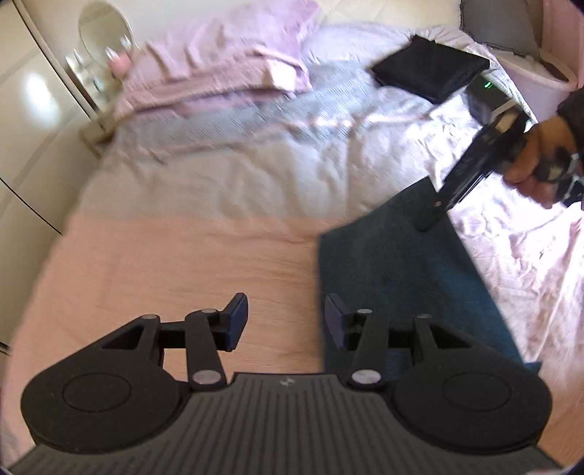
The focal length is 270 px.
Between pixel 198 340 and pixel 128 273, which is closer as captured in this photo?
pixel 198 340

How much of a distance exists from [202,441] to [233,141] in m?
0.716

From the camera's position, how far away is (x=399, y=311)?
33.8cm

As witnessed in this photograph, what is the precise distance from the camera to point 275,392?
0.199ft

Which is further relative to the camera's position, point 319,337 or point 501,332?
point 319,337

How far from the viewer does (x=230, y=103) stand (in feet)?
2.418

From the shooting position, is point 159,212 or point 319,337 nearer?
point 319,337

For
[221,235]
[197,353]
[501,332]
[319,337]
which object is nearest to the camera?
[197,353]

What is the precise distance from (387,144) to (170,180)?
0.547 meters

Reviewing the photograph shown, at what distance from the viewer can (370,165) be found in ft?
1.667

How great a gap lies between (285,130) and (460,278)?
0.518 meters

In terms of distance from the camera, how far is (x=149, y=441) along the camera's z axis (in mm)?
40

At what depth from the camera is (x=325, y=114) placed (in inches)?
24.63

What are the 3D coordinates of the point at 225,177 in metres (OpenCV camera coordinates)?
(-0.154, -0.157, 0.612)

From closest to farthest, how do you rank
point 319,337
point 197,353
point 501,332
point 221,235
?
point 197,353
point 501,332
point 319,337
point 221,235

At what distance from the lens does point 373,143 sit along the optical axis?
0.535 metres

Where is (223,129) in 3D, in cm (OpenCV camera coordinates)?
(-19.1, -32.5, 70.5)

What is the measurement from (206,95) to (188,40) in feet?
0.906

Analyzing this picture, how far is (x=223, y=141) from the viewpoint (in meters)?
0.682

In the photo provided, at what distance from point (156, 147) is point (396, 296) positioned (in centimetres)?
81.5

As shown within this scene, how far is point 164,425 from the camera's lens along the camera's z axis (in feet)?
0.150

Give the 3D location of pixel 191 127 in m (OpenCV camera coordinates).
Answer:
(-0.314, -0.366, 0.756)

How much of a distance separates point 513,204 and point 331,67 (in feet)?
2.032
